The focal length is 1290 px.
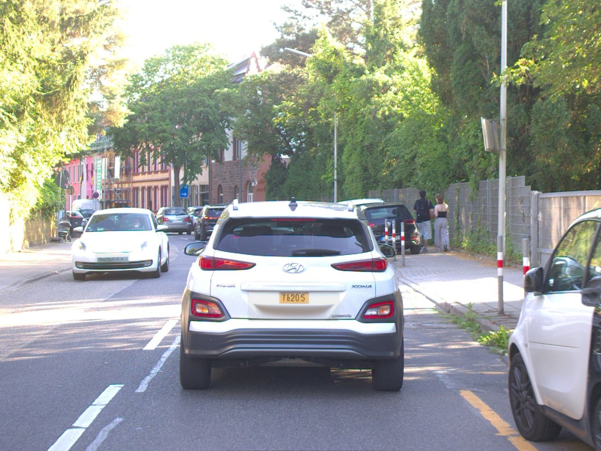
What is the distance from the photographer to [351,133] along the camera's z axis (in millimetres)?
60715

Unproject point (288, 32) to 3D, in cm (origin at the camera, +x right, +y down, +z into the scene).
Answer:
(-65, -992, 6660)

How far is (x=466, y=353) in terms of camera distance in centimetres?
1384

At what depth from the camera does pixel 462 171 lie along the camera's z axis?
3780cm

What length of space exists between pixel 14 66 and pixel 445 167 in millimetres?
12991

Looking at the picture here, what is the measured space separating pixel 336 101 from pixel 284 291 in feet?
153

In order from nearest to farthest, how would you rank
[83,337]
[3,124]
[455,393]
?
[455,393] → [83,337] → [3,124]

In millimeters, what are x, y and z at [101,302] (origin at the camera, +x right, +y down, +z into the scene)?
(-3184, 1227, 20562)

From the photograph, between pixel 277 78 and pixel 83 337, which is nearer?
pixel 83 337

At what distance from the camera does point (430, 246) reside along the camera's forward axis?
118ft

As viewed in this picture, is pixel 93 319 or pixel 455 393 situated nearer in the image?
pixel 455 393

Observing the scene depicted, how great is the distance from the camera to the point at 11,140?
3432 centimetres

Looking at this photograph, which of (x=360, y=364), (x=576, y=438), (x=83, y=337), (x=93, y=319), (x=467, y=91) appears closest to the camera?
(x=576, y=438)

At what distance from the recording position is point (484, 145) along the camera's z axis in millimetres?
31766

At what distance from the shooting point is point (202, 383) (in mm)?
10001

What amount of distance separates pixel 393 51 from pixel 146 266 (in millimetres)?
27589

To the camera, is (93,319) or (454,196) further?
(454,196)

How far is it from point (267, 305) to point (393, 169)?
4303 cm

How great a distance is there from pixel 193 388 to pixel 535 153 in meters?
21.6

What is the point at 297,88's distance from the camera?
223ft

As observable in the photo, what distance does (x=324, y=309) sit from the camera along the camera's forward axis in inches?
382

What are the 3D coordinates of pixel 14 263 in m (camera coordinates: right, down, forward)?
(-7.19, 0.96, 32.39)

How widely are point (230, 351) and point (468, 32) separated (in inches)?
929
